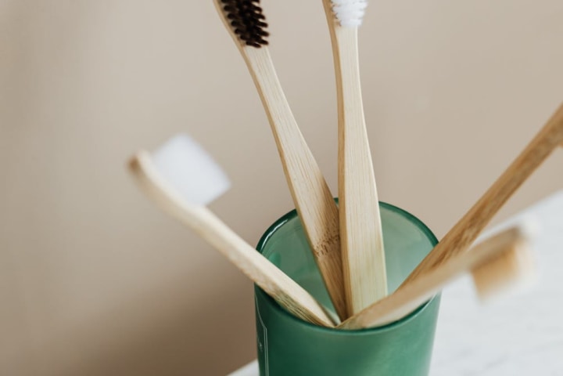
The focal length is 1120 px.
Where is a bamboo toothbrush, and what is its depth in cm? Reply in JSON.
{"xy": [187, 203], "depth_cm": 35.3}
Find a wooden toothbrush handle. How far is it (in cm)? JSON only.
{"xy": [356, 184], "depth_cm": 46.7}
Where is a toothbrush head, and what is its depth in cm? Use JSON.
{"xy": [190, 171], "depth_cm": 36.6}
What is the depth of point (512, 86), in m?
0.67
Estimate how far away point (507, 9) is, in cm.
62.7
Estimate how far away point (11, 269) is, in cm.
51.9
